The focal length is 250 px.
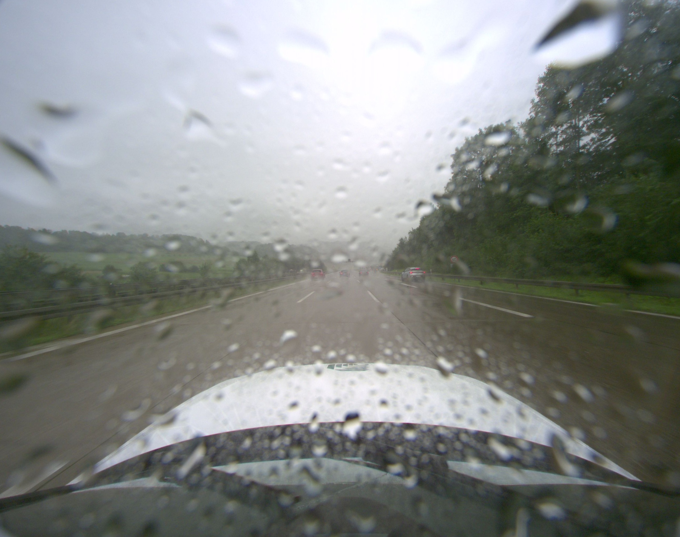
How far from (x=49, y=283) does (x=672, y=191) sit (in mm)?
49882

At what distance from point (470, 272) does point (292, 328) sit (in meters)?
29.7

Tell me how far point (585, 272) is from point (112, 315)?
23282 mm

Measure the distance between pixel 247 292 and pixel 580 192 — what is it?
32.0m

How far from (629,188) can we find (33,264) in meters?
47.3

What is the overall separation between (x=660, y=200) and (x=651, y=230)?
6.14 feet

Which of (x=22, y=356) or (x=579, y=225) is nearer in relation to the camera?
(x=22, y=356)

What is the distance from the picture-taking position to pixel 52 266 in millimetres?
27412

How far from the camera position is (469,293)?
80.6 ft

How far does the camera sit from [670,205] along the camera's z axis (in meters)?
9.40

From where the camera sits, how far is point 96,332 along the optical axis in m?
6.95

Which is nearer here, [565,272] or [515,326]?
[515,326]

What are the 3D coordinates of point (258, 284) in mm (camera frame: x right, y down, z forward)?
(-7571, 1552, 22275)

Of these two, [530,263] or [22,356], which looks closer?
[22,356]

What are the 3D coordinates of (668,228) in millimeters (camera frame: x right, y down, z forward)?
(13416, -1590, 10560)

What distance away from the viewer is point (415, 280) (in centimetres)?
2586

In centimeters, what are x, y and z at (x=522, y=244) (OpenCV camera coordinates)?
(1513, -188, 2170)

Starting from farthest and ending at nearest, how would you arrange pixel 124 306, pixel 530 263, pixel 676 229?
pixel 530 263, pixel 676 229, pixel 124 306

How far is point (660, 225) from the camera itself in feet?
37.1

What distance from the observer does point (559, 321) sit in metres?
6.92

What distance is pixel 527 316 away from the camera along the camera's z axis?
7.79 meters

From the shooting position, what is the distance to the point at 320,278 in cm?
3549

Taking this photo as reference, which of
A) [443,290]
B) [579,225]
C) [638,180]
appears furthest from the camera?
[443,290]
